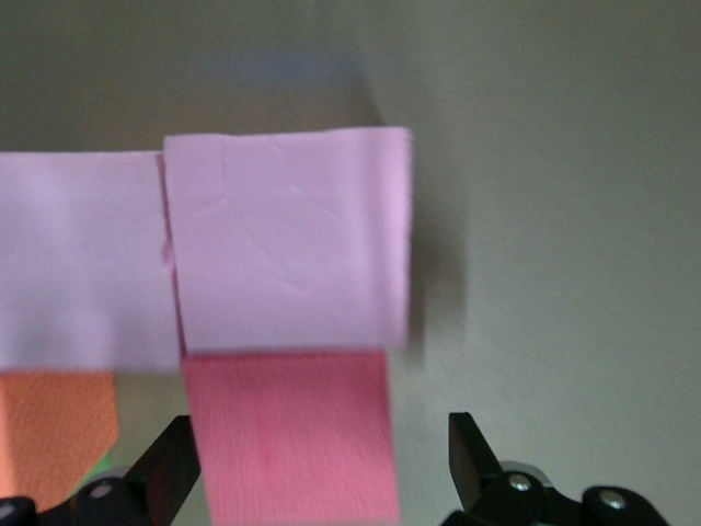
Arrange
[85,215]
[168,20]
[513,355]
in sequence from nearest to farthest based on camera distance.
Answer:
[85,215] < [168,20] < [513,355]

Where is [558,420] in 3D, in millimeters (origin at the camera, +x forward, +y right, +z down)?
(191, 93, 70)

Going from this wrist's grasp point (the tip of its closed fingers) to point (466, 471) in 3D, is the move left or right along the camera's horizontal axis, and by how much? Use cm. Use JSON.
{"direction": "right", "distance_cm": 4.4}

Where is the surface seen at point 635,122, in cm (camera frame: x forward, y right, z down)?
(16.2, 10.9, -5.5)

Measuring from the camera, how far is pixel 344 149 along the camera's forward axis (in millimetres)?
108

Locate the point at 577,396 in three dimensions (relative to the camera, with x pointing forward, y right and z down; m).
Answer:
(0.188, 0.100, 0.059)

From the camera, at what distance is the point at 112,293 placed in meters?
0.118

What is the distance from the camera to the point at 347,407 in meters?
0.122

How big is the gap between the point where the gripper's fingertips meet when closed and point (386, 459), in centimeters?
4.3

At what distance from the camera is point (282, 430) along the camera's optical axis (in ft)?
0.408

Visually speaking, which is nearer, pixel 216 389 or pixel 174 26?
pixel 216 389

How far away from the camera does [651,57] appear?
15.7 cm

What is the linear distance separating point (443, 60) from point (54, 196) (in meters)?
0.137

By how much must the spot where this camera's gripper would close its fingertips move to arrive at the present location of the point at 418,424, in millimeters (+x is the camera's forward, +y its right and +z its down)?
(29, 41, 13)

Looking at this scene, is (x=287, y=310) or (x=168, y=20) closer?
(x=287, y=310)

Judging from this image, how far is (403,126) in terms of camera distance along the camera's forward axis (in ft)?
0.538

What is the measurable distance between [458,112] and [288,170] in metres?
0.086

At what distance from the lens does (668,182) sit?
0.167 m

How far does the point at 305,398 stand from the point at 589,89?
153 millimetres

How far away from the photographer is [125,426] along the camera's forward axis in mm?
196

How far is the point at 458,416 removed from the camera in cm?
14.2

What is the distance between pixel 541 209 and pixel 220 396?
0.453ft

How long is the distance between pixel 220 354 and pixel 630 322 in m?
0.167

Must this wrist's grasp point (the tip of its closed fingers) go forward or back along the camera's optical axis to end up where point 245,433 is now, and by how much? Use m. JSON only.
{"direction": "back", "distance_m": 0.039}

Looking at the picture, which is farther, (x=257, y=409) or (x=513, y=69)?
(x=513, y=69)

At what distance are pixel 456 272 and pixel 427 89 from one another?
7.3cm

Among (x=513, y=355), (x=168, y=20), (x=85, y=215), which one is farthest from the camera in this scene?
(x=513, y=355)
